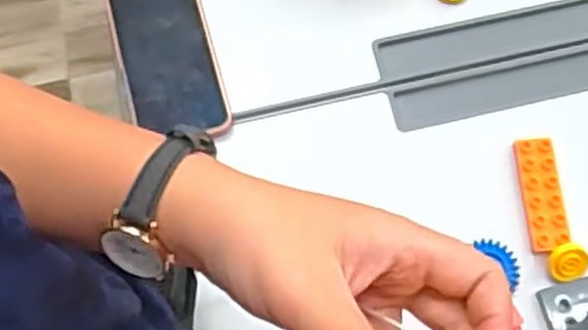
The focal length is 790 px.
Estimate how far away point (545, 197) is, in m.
0.64
